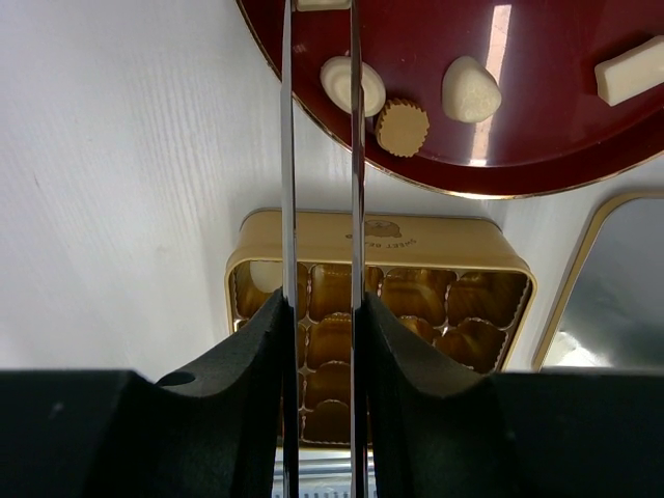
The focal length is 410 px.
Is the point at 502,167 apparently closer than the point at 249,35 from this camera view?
No

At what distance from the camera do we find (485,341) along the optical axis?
0.29 m

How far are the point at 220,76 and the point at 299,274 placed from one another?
120 millimetres

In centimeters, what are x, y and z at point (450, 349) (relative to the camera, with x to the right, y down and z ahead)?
(8.6, 7.1, 29.7)

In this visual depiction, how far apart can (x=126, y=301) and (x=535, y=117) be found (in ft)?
1.01

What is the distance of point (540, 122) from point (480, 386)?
0.24 m

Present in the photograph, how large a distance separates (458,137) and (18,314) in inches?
13.69

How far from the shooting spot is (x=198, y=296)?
30.6 cm

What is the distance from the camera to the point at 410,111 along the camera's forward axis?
0.21 m

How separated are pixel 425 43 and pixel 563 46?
75 millimetres

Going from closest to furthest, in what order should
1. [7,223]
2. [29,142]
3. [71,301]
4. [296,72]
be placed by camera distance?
1. [296,72]
2. [29,142]
3. [7,223]
4. [71,301]

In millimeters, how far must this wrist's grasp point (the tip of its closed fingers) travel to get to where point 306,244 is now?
88

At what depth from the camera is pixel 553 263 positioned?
29.5 cm

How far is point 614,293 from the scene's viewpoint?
0.31 m

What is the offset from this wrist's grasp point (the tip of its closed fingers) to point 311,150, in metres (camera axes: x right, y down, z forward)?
(-0.010, -0.079, 0.099)

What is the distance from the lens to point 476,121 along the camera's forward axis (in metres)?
0.22

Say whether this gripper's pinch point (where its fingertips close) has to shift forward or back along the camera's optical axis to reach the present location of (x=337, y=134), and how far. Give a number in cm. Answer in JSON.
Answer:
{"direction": "forward", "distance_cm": 6.8}

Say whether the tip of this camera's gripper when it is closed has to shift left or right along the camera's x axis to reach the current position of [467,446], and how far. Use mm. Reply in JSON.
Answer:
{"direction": "right", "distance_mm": 17}

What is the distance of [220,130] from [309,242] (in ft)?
0.28

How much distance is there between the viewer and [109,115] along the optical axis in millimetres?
234

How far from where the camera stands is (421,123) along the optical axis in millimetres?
218

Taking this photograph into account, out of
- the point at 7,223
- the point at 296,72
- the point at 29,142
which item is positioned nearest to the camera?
the point at 296,72

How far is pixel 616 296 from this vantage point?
311mm

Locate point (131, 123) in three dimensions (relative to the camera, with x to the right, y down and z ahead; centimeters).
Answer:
(-11.8, -7.5, 23.7)

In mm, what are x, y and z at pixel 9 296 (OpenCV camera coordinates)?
(-244, 34, 303)

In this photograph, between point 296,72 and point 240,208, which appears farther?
point 240,208

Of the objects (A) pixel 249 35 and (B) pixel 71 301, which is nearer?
(A) pixel 249 35
